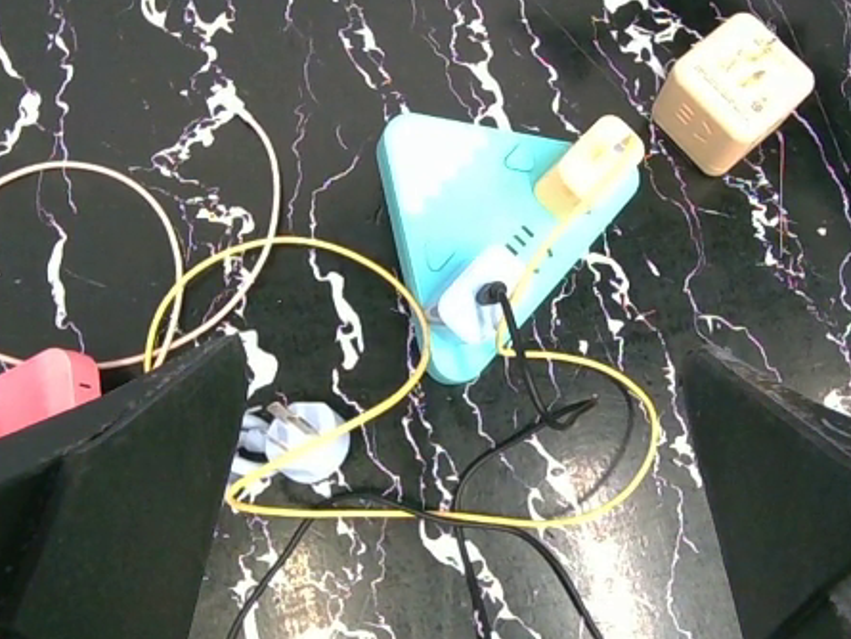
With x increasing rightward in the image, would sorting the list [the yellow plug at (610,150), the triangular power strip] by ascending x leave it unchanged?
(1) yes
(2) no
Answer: 2
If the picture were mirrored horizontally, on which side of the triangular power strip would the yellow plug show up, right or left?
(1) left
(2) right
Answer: 1
